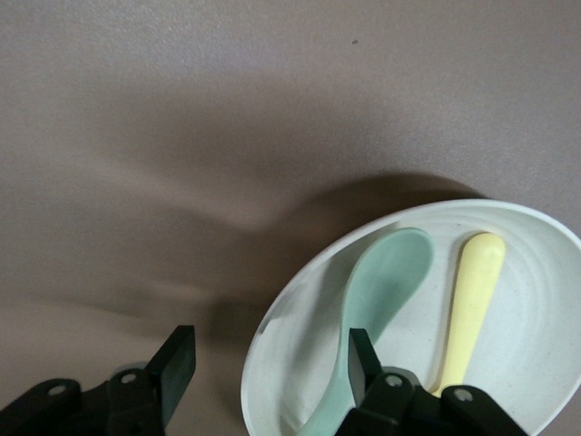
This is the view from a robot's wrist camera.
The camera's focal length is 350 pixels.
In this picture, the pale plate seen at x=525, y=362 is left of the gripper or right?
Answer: My answer: right.
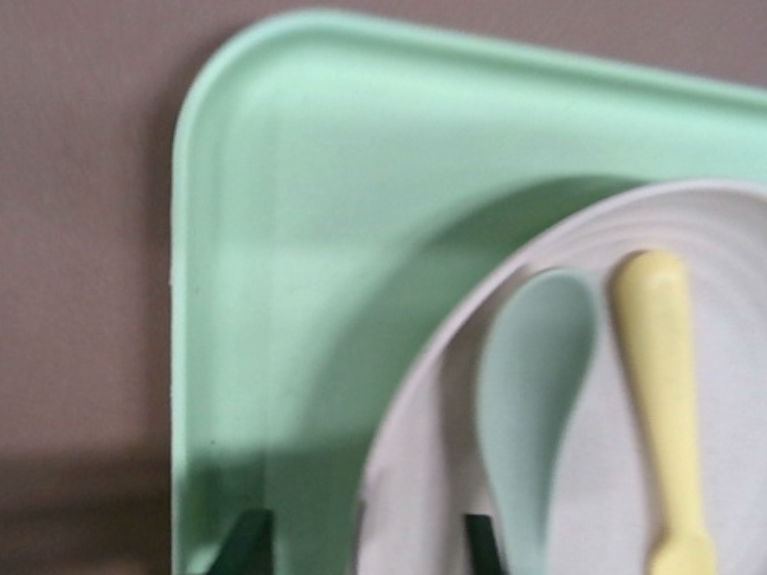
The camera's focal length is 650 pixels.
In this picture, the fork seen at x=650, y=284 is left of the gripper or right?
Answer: My answer: right.
